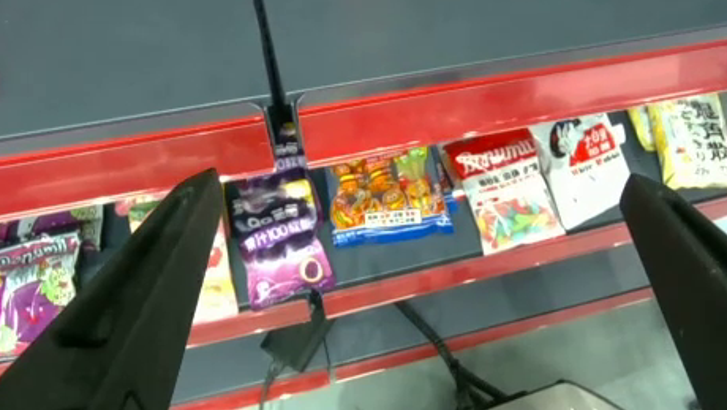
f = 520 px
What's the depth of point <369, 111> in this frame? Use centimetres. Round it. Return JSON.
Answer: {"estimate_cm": 31}
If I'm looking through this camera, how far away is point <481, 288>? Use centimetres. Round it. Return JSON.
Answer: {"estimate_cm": 110}
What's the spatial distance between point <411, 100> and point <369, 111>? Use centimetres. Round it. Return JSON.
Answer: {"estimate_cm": 3}
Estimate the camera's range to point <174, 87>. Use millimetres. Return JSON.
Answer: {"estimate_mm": 312}
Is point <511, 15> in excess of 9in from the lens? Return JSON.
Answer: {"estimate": true}
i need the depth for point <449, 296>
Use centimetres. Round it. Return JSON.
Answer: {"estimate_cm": 109}
